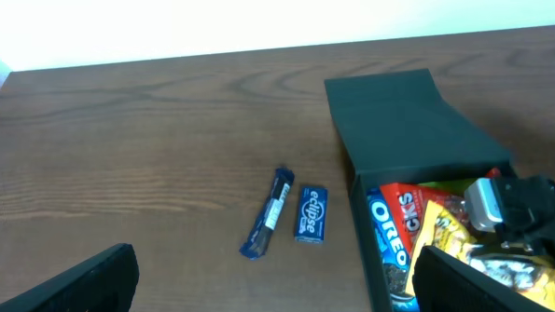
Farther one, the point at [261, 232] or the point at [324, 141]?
the point at [324, 141]
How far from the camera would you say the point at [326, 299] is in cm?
39.7 centimeters
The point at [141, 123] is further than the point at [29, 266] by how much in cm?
12.3 centimeters
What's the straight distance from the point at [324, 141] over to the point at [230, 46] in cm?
31.3 centimeters
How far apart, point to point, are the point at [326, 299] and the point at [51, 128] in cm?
59.0 centimeters
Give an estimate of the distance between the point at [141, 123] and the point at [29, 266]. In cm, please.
28.4 centimeters
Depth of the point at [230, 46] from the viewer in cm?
65.7 centimeters
